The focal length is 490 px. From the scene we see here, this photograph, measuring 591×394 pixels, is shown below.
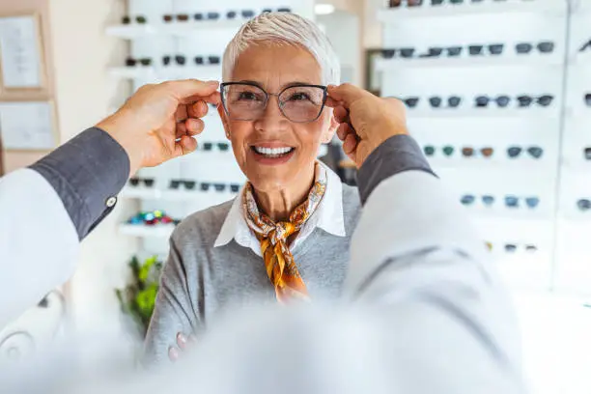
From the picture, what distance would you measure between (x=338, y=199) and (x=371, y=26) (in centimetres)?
721

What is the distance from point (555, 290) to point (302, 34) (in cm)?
280

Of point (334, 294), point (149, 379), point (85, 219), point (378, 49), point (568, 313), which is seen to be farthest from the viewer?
point (378, 49)

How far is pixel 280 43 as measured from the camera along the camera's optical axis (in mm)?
1113

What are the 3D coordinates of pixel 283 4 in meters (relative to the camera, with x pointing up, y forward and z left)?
(1.31, 3.32, 0.08)

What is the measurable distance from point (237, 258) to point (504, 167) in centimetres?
237

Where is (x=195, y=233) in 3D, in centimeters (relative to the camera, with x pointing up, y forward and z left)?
(-9, 124, 25)

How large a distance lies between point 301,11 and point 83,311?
8.38ft

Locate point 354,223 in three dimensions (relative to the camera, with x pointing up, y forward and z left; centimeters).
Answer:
(-7, 121, -15)

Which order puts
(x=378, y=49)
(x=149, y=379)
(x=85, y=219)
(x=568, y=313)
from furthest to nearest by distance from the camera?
(x=378, y=49), (x=568, y=313), (x=85, y=219), (x=149, y=379)

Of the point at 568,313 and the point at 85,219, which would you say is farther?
the point at 568,313

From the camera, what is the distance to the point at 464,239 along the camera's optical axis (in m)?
0.35

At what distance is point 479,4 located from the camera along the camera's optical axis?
2879mm

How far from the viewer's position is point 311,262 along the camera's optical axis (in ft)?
3.86

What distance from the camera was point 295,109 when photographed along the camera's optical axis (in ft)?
3.78

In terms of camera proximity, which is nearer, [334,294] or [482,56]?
[334,294]

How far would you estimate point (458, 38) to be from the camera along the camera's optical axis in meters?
3.25

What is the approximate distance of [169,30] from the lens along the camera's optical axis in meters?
3.46

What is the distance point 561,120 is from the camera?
3.04m

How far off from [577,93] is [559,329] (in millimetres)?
1418

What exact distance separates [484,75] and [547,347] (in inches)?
67.8

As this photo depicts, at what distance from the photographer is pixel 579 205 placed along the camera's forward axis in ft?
9.84

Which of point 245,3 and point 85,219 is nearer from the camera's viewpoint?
point 85,219
